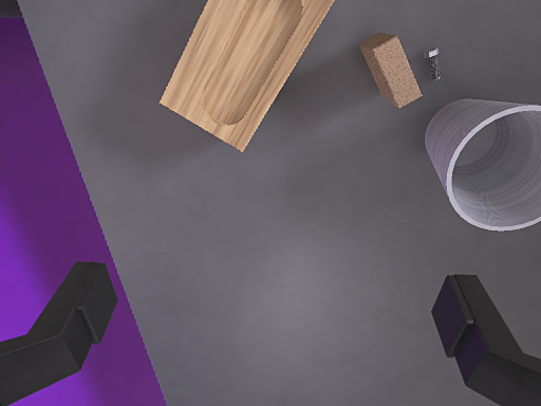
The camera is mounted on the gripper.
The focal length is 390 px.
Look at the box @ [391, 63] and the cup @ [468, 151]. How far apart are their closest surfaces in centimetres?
3.0
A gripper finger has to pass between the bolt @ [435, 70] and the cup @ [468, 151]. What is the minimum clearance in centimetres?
2.2
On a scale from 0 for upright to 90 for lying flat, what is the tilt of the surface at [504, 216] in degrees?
8
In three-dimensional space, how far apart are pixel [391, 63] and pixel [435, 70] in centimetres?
6.8
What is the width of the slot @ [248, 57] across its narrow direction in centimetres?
3.1
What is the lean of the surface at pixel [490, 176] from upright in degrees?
8
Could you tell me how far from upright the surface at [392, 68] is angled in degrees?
90
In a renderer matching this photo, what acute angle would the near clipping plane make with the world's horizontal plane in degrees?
25
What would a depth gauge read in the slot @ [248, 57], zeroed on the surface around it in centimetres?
0.8
